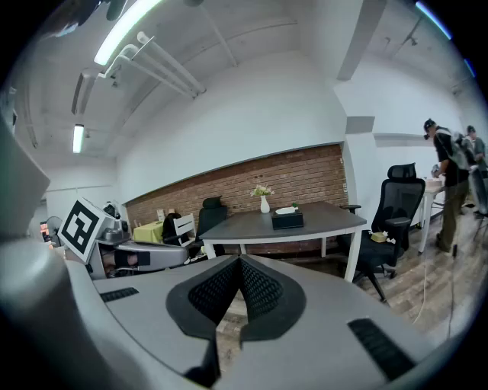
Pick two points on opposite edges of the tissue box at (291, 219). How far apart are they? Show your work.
True size ~ 20.2 cm
Edge pixels: (272, 221), (303, 218)
Size in the image = sqrt((303 - 272)**2 + (221 - 218)**2) = 31 px
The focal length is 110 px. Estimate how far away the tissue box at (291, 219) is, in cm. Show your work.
Distance from the camera = focal length * true size / size in the image = 110 * 20.2 / 31 = 71.7 cm
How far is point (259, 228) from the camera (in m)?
0.84
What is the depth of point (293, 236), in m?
0.65
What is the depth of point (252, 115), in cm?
124.9
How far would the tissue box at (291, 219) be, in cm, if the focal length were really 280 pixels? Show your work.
Distance from the camera = focal length * true size / size in the image = 280 * 20.2 / 31 = 182.5 cm
